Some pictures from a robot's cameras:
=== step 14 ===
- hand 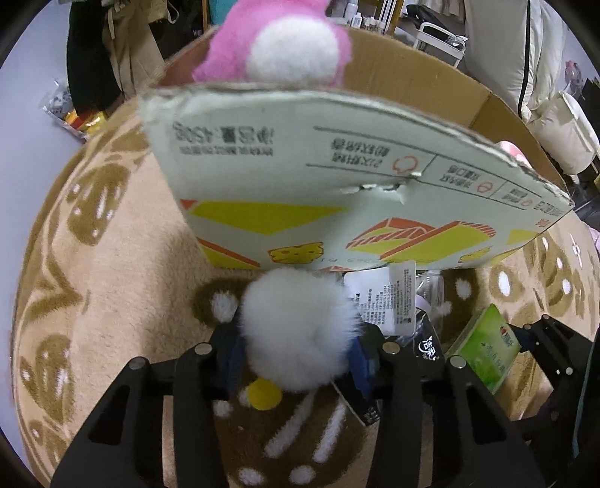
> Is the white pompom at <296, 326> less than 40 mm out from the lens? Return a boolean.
false
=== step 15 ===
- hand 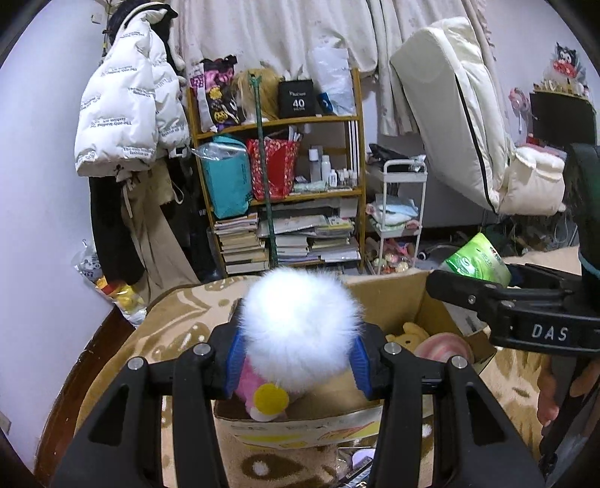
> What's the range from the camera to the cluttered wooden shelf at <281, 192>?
937 mm
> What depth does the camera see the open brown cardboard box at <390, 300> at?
265 mm
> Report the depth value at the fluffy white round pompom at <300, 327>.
83 mm
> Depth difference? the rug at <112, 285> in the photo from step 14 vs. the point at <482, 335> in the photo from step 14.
20 mm
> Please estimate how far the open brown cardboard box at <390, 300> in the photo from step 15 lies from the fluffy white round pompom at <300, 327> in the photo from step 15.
219 mm
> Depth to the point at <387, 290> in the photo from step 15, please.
259 mm
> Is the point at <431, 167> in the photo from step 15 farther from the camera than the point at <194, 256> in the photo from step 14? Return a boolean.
true
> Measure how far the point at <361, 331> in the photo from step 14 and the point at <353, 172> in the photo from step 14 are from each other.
66 mm
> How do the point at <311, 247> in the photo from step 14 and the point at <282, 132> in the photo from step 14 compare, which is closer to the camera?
the point at <282, 132> in the photo from step 14
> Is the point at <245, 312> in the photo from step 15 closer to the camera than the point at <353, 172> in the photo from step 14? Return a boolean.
false
